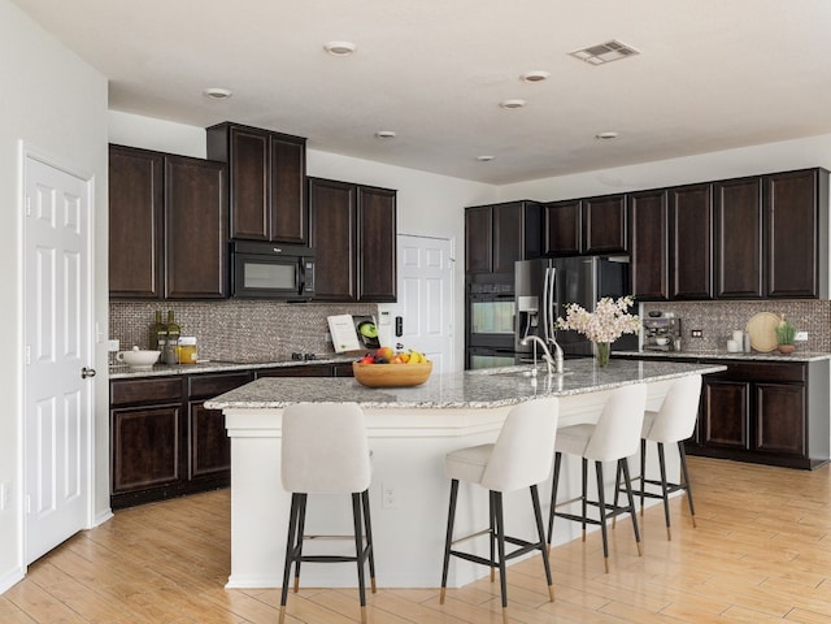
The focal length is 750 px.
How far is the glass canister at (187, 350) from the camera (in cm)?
563.7
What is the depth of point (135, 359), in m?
5.129
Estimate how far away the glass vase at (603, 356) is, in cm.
512.5
